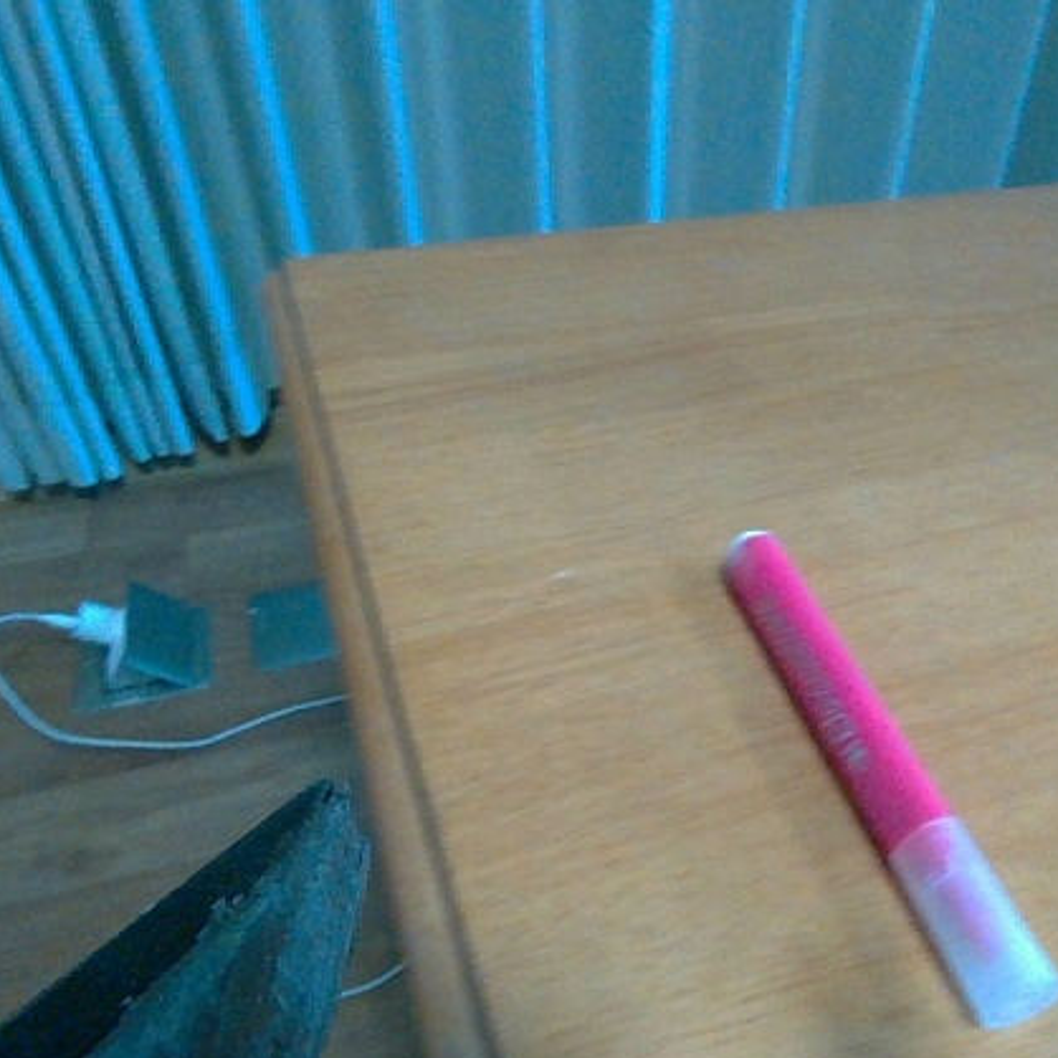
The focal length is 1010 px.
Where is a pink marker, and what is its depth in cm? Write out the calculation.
Pixel: (869, 760)
Endpoints: (851, 799), (917, 757)
Span in the image = sqrt((917 - 851)**2 + (799 - 757)**2) = 78 px
True span ~ 1.6 cm
Distance = focal length * true span / span in the image = 1010 * 1.6 / 78 = 20.7 cm
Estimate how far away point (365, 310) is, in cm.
38.6
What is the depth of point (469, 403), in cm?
33.6
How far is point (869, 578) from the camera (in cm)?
27.4
